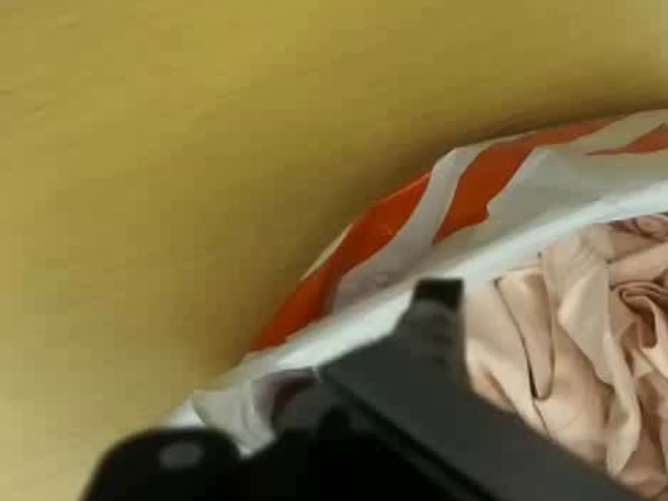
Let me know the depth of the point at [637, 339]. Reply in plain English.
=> In camera coordinates, the point at [637, 339] has a depth of 0.453 m.
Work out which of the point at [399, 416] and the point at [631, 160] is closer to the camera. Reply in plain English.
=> Measured from the camera, the closer of the point at [399, 416] and the point at [631, 160] is the point at [399, 416].
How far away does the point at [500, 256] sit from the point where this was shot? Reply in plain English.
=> The photo places the point at [500, 256] at a depth of 0.399 m.
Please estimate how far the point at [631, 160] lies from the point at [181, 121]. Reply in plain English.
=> In the real scene, the point at [631, 160] and the point at [181, 121] are separated by 0.205 m, point to point.
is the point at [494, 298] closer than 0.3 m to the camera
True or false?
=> false
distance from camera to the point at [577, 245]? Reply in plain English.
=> The camera is separated from the point at [577, 245] by 0.448 m.
